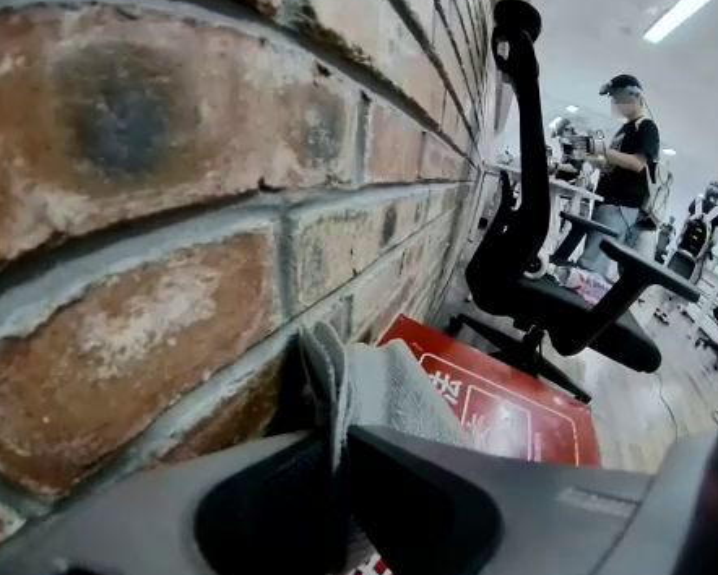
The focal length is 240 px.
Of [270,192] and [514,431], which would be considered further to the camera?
[514,431]

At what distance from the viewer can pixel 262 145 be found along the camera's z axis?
6.8 centimetres

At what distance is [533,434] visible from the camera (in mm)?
125

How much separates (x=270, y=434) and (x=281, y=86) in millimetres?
166

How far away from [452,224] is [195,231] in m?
0.69

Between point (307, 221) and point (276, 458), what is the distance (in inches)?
3.69

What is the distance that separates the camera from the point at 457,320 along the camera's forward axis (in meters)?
1.12

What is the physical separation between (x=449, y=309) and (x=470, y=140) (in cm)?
88.6

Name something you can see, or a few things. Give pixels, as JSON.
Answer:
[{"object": "grey cloth", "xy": [389, 384]}]

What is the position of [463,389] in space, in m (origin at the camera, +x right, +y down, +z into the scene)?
(0.071, 0.067, 0.152)

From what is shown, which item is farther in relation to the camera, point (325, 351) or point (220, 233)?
point (325, 351)

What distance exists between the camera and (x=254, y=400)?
10.3 centimetres

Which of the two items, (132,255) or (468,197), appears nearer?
(132,255)

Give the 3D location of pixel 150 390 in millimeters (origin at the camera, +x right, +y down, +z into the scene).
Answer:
(-62, 30, 54)

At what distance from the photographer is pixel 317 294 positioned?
129mm

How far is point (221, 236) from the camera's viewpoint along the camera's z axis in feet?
0.22

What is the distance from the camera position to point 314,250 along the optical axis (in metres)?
0.11

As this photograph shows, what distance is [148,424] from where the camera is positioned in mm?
54
